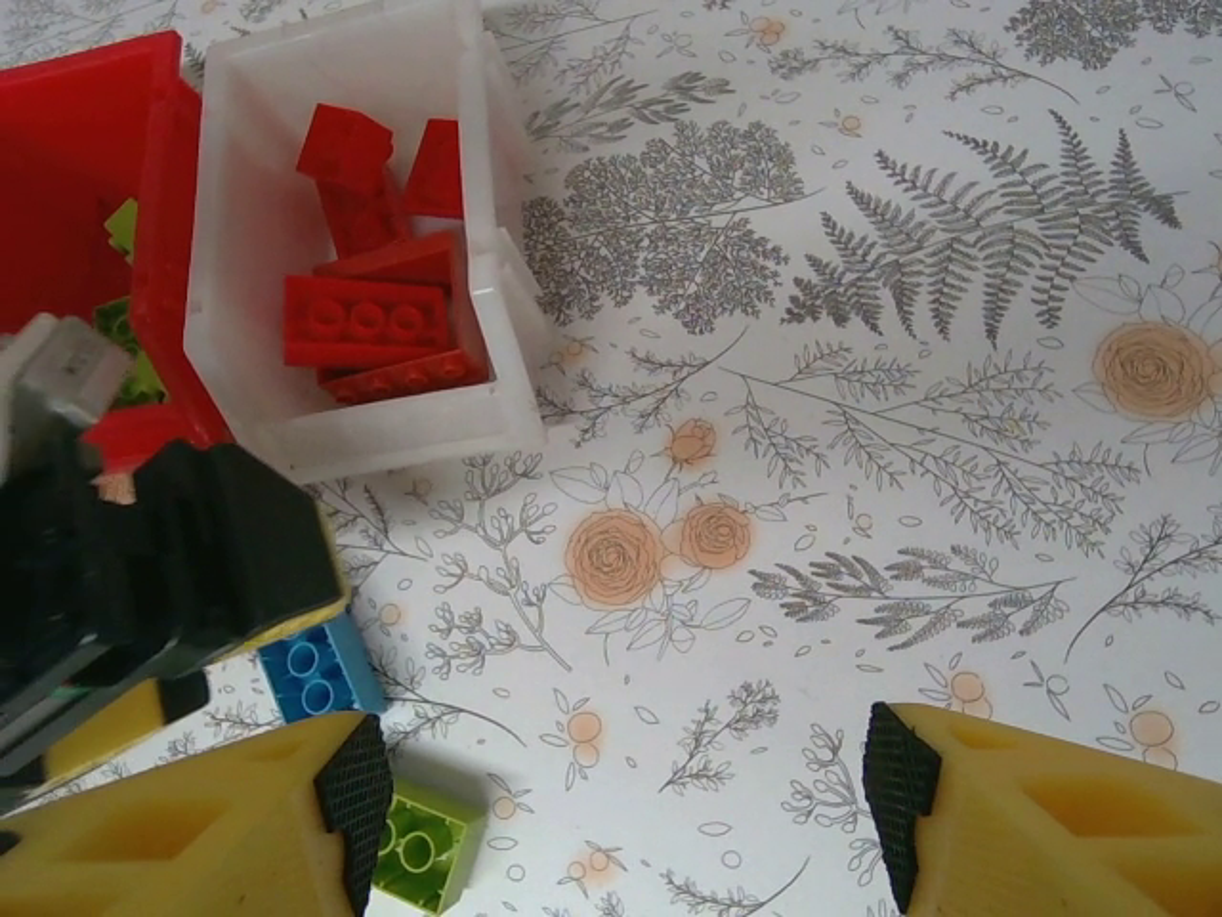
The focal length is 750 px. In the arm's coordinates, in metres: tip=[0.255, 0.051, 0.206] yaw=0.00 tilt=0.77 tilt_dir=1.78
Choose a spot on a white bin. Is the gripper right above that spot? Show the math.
White bin: pixel (409, 62)
Where the gripper would land: (727, 711)
Error right in the image ≈ -0.109 m
Error up in the image ≈ 0.258 m
Image right, in the arm's axes = (cos(yaw), sin(yaw)) = (cos(0.00), sin(0.00)) = (1.000, 0.000)
Image up, in the arm's axes = (-sin(yaw), cos(yaw)) = (0.000, 1.000)
Move = error right × image right + error up × image up = -0.109 × (1.000, 0.000) + 0.258 × (0.000, 1.000) = (-0.109, 0.258) m
Target = tip + move = (0.255, 0.051) + (-0.109, 0.258) = (0.146, 0.309) m
Length of the move = √((-0.109)² + 0.258²) = 0.280 m
Lined up (within 0.02 m)? 0.280 ≥ 0.02, so no
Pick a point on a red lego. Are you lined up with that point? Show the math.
Red lego: pixel (434, 182)
Where the gripper would land: (727, 711)
Error right in the image ≈ -0.107 m
Error up in the image ≈ 0.216 m
Image right, in the arm's axes = (cos(yaw), sin(yaw)) = (cos(0.00), sin(0.00)) = (1.000, 0.000)
Image up, in the arm's axes = (-sin(yaw), cos(yaw)) = (0.000, 1.000)
Move = error right × image right + error up × image up = -0.107 × (1.000, 0.000) + 0.216 × (0.000, 1.000) = (-0.107, 0.216) m
Target = tip + move = (0.255, 0.051) + (-0.107, 0.216) = (0.148, 0.267) m
Length of the move = √((-0.107)² + 0.216²) = 0.241 m
Lined up (within 0.02 m)? 0.241 ≥ 0.02, so no
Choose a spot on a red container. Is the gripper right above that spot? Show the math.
Red container: pixel (100, 125)
Where the gripper would land: (727, 711)
Error right in the image ≈ -0.275 m
Error up in the image ≈ 0.269 m
Image right, in the arm's axes = (cos(yaw), sin(yaw)) = (cos(0.00), sin(0.00)) = (1.000, 0.000)
Image up, in the arm's axes = (-sin(yaw), cos(yaw)) = (0.000, 1.000)
Move = error right × image right + error up × image up = -0.275 × (1.000, 0.000) + 0.269 × (0.000, 1.000) = (-0.275, 0.269) m
Target = tip + move = (0.255, 0.051) + (-0.275, 0.269) = (-0.020, 0.320) m
Length of the move = √((-0.275)² + 0.269²) = 0.385 m
Lined up (within 0.02 m)? 0.385 ≥ 0.02, so no
